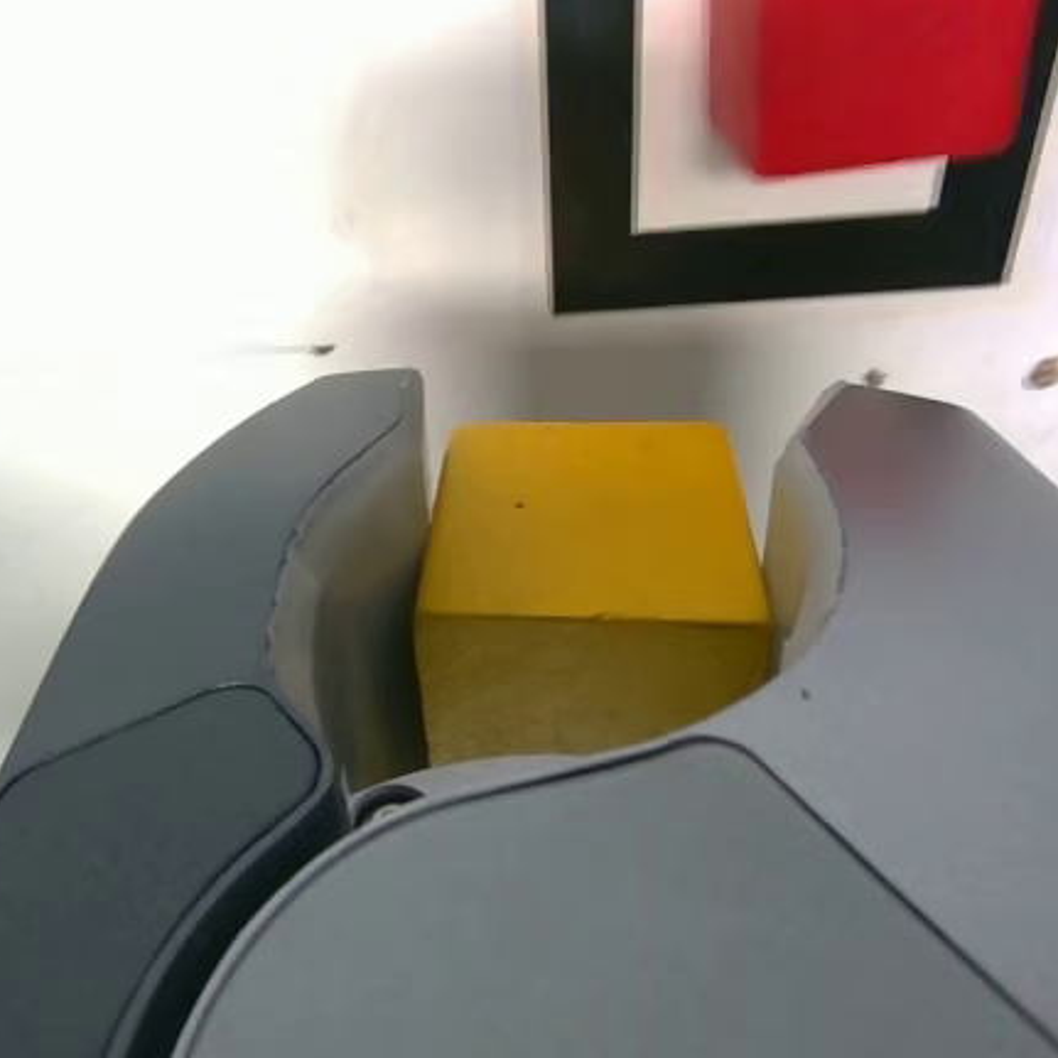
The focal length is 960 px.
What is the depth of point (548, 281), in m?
0.210
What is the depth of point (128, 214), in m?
0.206
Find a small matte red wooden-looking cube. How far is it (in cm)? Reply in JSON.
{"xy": [870, 3], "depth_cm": 14.1}
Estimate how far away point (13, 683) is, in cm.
28.8
